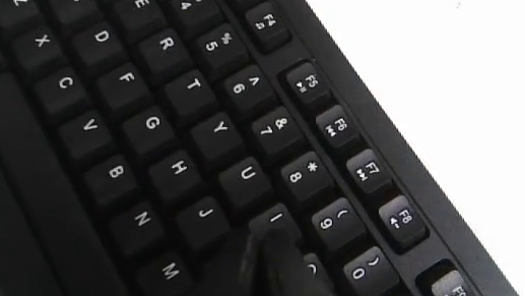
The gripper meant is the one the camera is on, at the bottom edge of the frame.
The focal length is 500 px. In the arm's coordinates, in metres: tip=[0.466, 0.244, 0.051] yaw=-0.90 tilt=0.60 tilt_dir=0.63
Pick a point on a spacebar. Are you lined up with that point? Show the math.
Spacebar: at (93, 289)
Going straight down, the gripper lands at: (250, 289)
Error right in the image ≈ -0.049 m
Error up in the image ≈ -0.001 m
Image right, in the arm's axes = (cos(yaw), sin(yaw)) = (cos(-0.90), sin(-0.90)) = (0.622, -0.783)
Image up, in the arm's axes = (-sin(yaw), cos(yaw)) = (0.783, 0.622)
Move = error right × image right + error up × image up = -0.049 × (0.622, -0.783) + (-0.001) × (0.783, 0.622) = (-0.031, 0.038) m
Target = tip + move = (0.466, 0.244) + (-0.031, 0.038) = (0.435, 0.282) m
Length of the move = √((-0.031)² + 0.038²) = 0.049 m
Lined up (within 0.02 m)? 0.049 ≥ 0.02, so no
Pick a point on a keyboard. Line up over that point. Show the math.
Keyboard: at (143, 97)
Going straight down, the gripper lands at: (250, 289)
Error right in the image ≈ -0.038 m
Error up in the image ≈ 0.065 m
Image right, in the arm's axes = (cos(yaw), sin(yaw)) = (cos(-0.90), sin(-0.90)) = (0.622, -0.783)
Image up, in the arm's axes = (-sin(yaw), cos(yaw)) = (0.783, 0.622)
Move = error right × image right + error up × image up = -0.038 × (0.622, -0.783) + 0.065 × (0.783, 0.622) = (0.027, 0.070) m
Target = tip + move = (0.466, 0.244) + (0.027, 0.070) = (0.493, 0.314) m
Length of the move = √(0.027² + 0.070²) = 0.075 m
Already lined up (within 0.02 m)? 0.075 ≥ 0.02, so no
